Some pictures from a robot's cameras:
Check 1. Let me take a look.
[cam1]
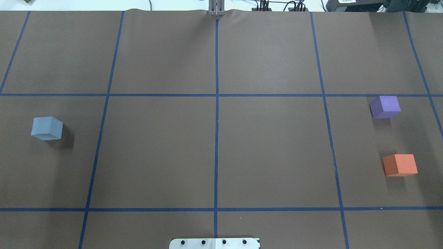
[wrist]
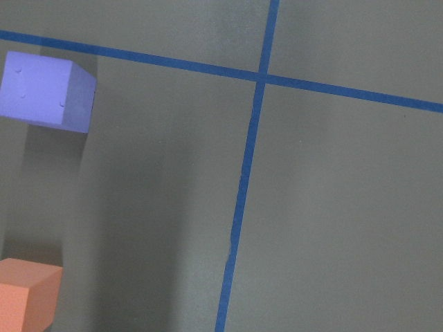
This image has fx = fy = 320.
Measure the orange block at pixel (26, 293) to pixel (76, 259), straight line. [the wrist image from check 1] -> 69 mm.
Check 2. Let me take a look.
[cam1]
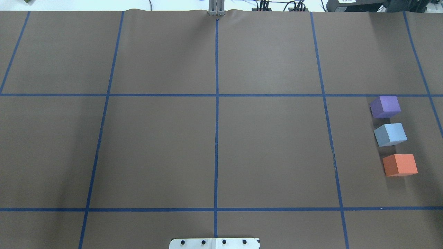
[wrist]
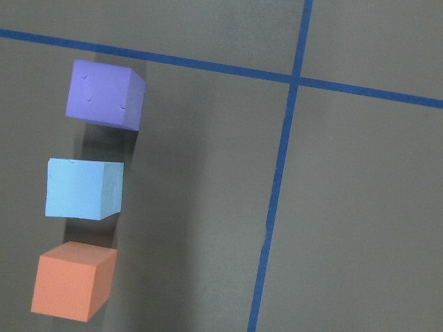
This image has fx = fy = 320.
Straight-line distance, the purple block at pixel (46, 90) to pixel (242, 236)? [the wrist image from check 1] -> 242 mm.
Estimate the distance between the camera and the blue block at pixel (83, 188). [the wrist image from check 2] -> 311 mm.
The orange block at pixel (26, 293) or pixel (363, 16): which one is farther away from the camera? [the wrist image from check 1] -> Pixel (363, 16).
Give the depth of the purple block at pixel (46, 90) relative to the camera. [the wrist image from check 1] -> 289 mm.
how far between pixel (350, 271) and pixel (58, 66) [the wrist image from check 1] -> 366 mm.
